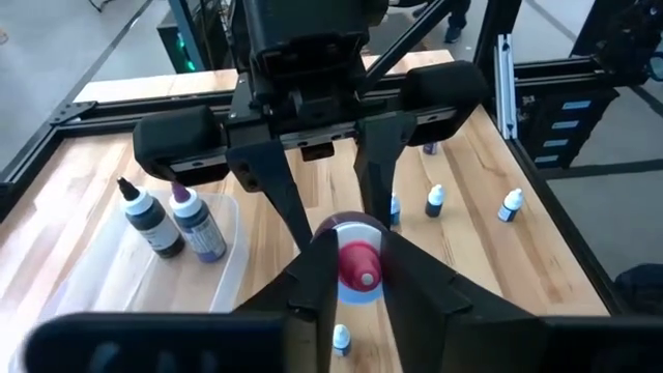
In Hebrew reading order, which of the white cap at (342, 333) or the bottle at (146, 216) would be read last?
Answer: The bottle
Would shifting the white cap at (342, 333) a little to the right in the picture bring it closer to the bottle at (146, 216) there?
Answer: No
